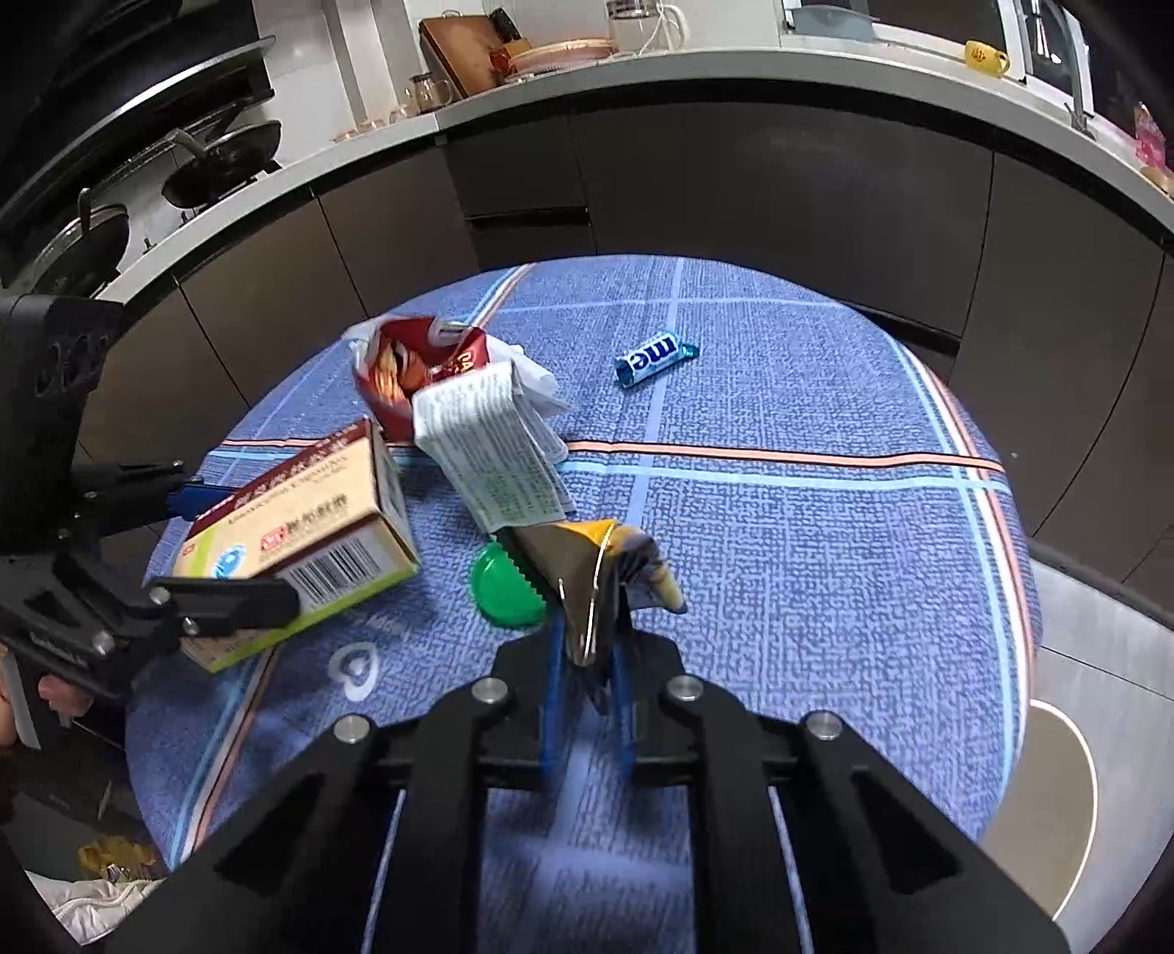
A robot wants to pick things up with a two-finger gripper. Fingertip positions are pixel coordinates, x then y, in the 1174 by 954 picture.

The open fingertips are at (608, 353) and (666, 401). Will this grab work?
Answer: Yes

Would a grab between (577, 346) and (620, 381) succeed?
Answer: No

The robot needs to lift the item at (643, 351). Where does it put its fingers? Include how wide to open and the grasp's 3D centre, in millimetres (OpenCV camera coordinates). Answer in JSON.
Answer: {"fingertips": [[594, 400], [698, 337]], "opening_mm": 81, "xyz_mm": [34, -68, 243]}

